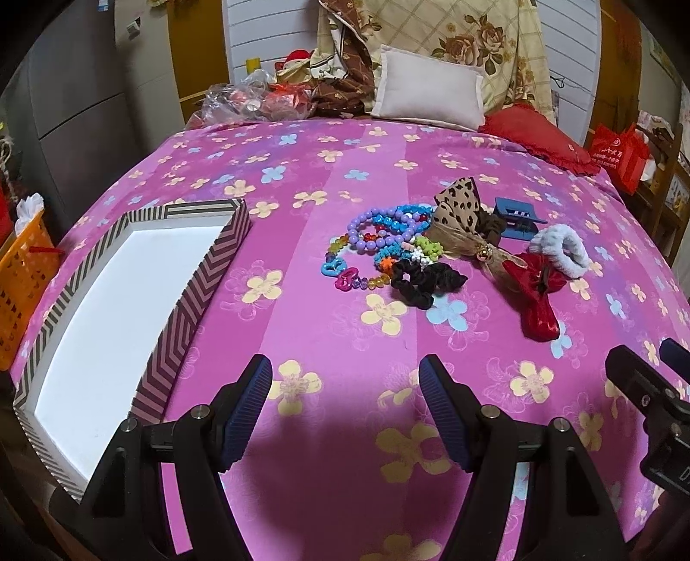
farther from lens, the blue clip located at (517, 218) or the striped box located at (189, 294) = the blue clip
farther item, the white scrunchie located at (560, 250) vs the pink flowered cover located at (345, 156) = the pink flowered cover
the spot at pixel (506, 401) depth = 15.2 centimeters
